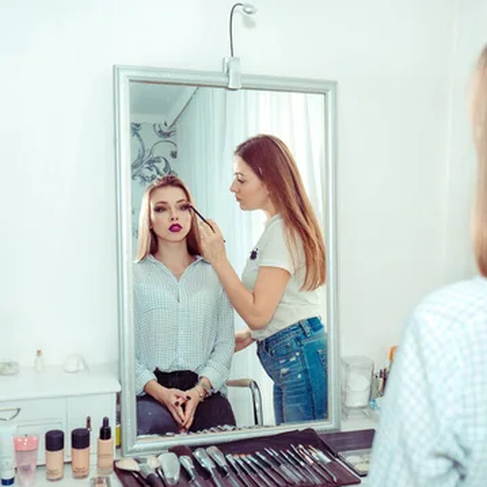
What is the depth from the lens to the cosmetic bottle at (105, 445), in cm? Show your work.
Opposite edges: (106, 416), (105, 474)
Physical size across the line of sight ≈ 11.7 cm
Size in the image = √((106 − 105)² + (474 − 416)²) = 58 px
Focal length ≈ 710 px
Depth = focal length × physical size / size in the image = 710 × 11.7 / 58 = 143.2 cm
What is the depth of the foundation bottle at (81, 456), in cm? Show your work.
Opposite edges: (80, 427), (80, 478)
Physical size across the line of sight ≈ 10.0 cm
Size in the image = 478 − 427 = 51 px
Depth = focal length × physical size / size in the image = 710 × 10.0 / 51 = 139.2 cm
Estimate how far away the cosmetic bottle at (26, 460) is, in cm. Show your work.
Opposite edges: (26, 434), (26, 486)
Physical size across the line of sight ≈ 9.9 cm
Size in the image = 486 − 434 = 52 px
Depth = focal length × physical size / size in the image = 710 × 9.9 / 52 = 135.2 cm
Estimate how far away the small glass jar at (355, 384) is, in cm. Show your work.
Opposite edges: (357, 355), (357, 408)
Physical size across the line of sight ≈ 13.2 cm
Size in the image = 408 − 355 = 53 px
Depth = focal length × physical size / size in the image = 710 × 13.2 / 53 = 176.8 cm
